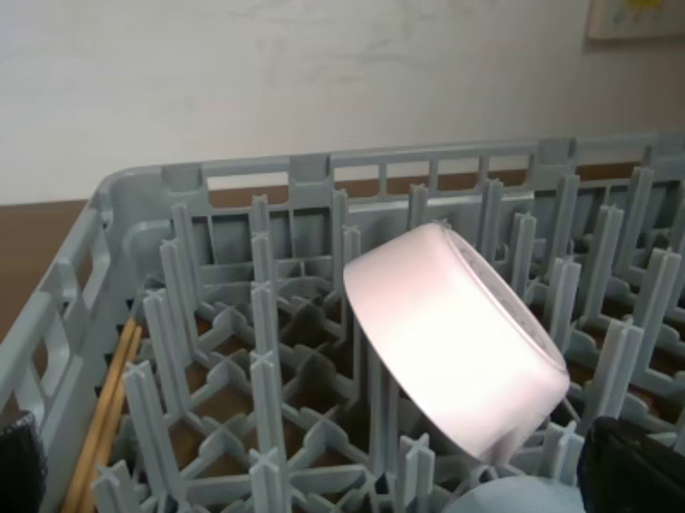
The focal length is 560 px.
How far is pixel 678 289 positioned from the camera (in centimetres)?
40.1

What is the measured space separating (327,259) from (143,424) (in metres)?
0.228

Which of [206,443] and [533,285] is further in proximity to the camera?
[533,285]

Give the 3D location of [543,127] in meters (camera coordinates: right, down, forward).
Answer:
(0.226, -0.146, 0.641)

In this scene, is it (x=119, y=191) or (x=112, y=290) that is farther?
(x=119, y=191)

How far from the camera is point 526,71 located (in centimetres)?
60.4

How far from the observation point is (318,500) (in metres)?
0.259

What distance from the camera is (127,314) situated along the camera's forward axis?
1.254ft

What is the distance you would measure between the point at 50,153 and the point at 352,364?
1.431 feet

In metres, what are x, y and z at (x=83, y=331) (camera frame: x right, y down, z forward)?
(-0.143, 0.042, 0.299)

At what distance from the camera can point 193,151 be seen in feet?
1.965

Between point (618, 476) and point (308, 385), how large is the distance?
257 millimetres

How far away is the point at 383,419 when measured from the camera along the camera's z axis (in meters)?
0.262

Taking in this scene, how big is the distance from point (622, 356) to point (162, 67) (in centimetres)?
48.6

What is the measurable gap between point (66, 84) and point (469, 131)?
434 mm

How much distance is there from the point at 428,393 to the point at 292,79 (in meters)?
0.435

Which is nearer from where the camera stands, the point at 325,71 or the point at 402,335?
the point at 402,335

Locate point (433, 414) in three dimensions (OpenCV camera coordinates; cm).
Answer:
(3.5, 6.1, 22.1)

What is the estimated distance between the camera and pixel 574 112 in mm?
636

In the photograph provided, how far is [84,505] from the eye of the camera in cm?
25.3

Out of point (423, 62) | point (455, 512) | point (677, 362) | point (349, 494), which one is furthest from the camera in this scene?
point (423, 62)

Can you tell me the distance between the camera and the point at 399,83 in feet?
1.941

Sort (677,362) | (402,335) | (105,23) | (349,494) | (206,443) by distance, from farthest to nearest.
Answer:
(105,23)
(677,362)
(206,443)
(349,494)
(402,335)
